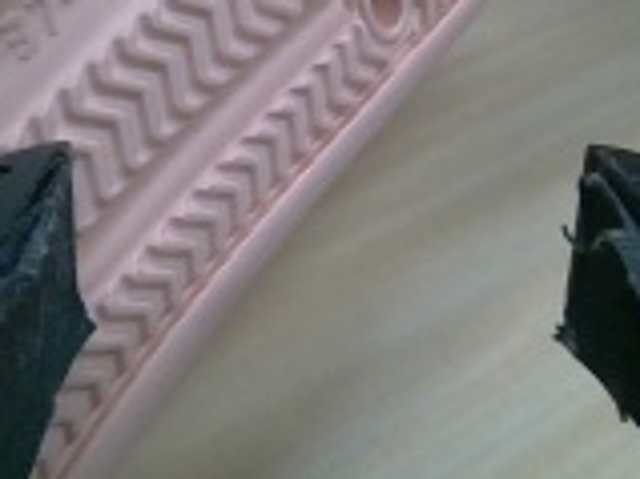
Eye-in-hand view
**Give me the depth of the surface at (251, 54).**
0.140 m

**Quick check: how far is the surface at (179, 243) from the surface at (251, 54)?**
0.036 m

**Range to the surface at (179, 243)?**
0.123 m

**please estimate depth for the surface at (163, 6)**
0.124 m

